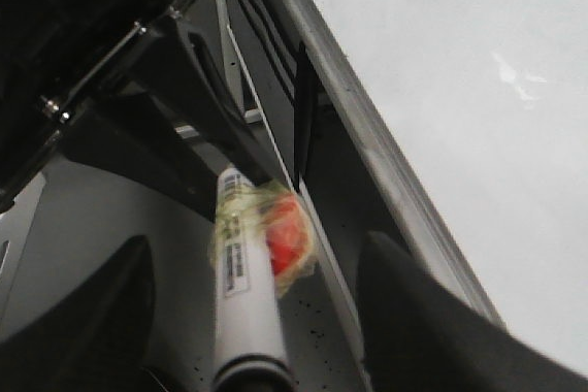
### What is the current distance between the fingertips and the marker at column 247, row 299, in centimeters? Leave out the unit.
1.0

